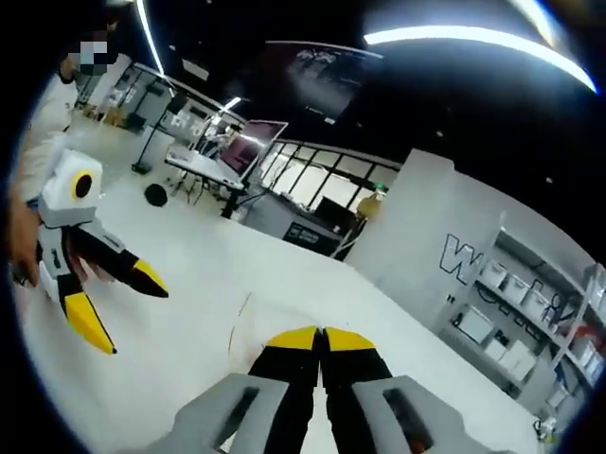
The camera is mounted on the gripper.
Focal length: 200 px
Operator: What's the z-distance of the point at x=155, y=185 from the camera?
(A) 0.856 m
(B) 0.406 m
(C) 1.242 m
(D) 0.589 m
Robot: B
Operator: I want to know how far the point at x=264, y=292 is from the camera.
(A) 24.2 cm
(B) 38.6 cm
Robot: B
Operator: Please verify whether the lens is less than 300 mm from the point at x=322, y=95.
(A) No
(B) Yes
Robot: A
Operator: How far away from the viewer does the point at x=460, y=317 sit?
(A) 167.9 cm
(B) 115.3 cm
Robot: A
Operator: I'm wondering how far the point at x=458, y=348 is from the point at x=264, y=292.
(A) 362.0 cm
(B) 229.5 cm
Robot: B
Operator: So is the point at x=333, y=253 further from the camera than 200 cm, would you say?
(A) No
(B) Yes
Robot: B
